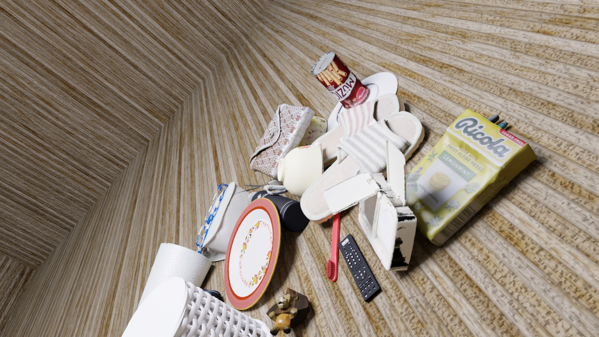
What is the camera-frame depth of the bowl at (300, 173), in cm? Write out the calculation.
Opposite edges: (300, 146), (300, 196)
Real size across the line of sight: about 10.4 cm
Size in the image = 196 - 146 = 50 px
Focal length: about 430 px
Depth = focal length * real size / size in the image = 430 * 10.4 / 50 = 89.4 cm
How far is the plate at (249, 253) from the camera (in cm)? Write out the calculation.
Opposite edges: (265, 198), (239, 310)
Real size across the line of sight: about 23.9 cm
Size in the image = sqrt((265 - 239)^2 + (310 - 198)^2) = 115 px
Depth = focal length * real size / size in the image = 430 * 23.9 / 115 = 89.4 cm
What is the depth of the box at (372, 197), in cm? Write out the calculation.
Opposite edges: (335, 185), (406, 270)
Real size across the line of sight: about 16.0 cm
Size in the image = sqrt((406 - 335)^2 + (270 - 185)^2) = 111 px
Depth = focal length * real size / size in the image = 430 * 16.0 / 111 = 62.0 cm
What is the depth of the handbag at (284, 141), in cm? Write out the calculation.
Opposite edges: (299, 106), (262, 173)
Real size across the line of sight: about 17.8 cm
Size in the image = sqrt((299 - 262)^2 + (173 - 106)^2) = 77 px
Depth = focal length * real size / size in the image = 430 * 17.8 / 77 = 99.4 cm
